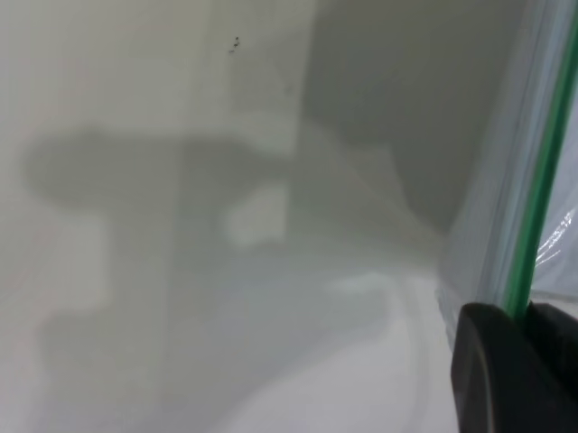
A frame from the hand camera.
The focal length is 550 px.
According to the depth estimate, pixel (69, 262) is 24 cm from the camera.
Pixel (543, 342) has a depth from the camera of 11 cm.
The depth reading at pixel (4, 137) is 23 cm.
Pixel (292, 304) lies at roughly 27 cm from the camera.
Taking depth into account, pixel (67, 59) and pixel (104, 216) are 7 cm apart.
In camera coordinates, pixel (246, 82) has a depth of 25 cm.
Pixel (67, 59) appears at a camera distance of 24 cm.
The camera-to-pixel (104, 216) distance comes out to 24 cm.
